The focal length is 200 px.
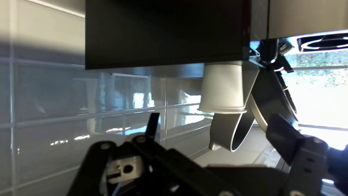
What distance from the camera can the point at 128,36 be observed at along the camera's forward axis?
23.0 centimetres

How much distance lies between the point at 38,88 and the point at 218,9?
0.334 m

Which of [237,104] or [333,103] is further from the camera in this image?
[333,103]

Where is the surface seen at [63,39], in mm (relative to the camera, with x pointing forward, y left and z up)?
(375, 210, 112)

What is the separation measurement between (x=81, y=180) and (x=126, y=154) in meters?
0.030

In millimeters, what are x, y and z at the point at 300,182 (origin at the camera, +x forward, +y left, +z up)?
(75, -47, -31)

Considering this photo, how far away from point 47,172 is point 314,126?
160.80 inches

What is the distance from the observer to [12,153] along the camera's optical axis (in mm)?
327

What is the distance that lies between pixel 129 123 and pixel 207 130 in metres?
0.518

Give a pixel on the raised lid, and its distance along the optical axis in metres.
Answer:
[228,128], 0.254 metres

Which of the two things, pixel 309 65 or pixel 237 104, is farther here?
pixel 309 65

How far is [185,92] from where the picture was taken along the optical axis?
2.528 ft

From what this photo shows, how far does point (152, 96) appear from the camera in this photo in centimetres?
61.2

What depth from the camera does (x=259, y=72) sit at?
0.771 ft

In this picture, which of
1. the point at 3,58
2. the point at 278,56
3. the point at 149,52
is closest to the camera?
the point at 149,52

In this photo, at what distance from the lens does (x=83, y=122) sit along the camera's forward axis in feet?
1.396

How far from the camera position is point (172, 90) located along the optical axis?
0.695 m

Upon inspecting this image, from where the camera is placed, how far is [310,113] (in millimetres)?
3499
